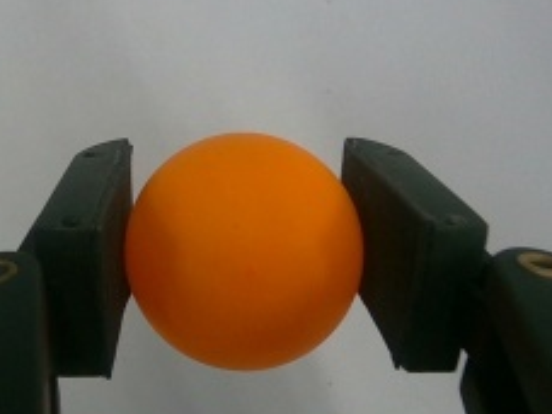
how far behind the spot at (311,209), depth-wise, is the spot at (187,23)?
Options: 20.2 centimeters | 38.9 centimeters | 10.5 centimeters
10.5 centimeters
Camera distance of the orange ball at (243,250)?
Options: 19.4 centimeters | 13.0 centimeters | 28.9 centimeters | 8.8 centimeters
8.8 centimeters
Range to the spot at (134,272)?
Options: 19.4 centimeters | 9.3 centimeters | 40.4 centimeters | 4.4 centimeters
9.3 centimeters
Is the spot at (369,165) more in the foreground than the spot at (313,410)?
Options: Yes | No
Yes
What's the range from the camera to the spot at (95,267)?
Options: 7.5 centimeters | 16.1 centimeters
7.5 centimeters
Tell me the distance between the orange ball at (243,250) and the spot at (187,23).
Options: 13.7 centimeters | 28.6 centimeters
13.7 centimeters
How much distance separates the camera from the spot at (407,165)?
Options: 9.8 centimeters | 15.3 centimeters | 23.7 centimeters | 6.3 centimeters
9.8 centimeters
